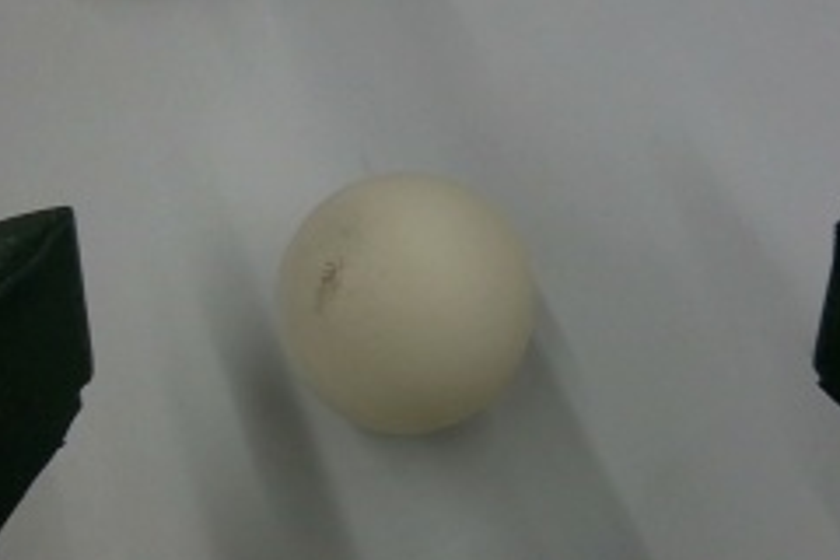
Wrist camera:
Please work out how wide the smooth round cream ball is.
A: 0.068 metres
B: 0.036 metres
B
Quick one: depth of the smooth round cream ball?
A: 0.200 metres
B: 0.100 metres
B
